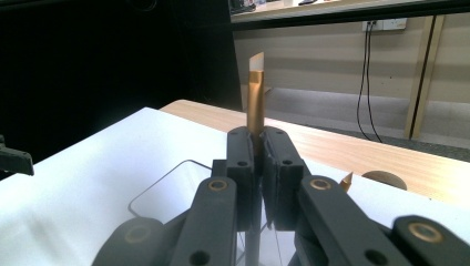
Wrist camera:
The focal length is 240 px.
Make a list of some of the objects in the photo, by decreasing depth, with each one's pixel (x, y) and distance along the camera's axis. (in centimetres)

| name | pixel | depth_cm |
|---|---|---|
| black cable | [198, 91] | 165.7 |
| black partition panel | [210, 51] | 138.6 |
| black partition panel | [70, 70] | 115.4 |
| white power outlet | [394, 23] | 106.0 |

